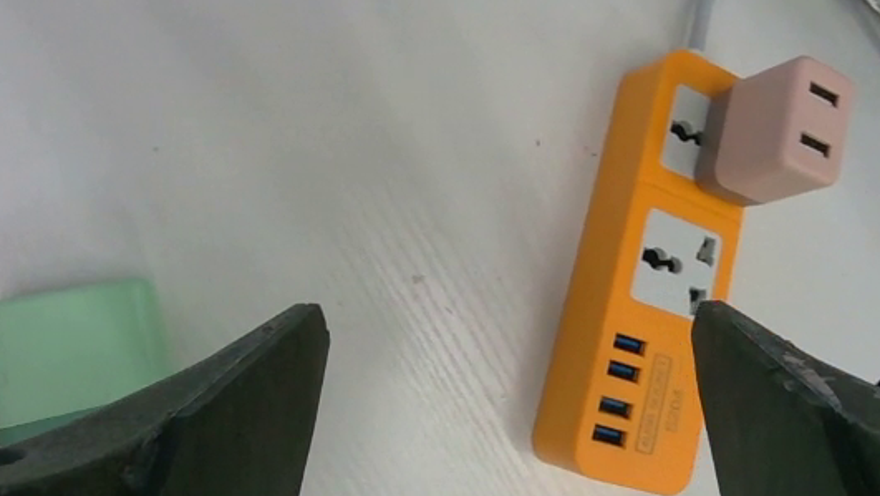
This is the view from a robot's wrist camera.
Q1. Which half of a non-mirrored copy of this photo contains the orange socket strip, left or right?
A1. right

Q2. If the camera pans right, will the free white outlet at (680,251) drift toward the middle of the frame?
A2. yes

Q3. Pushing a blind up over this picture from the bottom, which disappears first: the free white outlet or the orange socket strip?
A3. the orange socket strip

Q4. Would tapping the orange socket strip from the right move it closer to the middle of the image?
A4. yes

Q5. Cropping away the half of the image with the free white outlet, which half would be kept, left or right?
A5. left

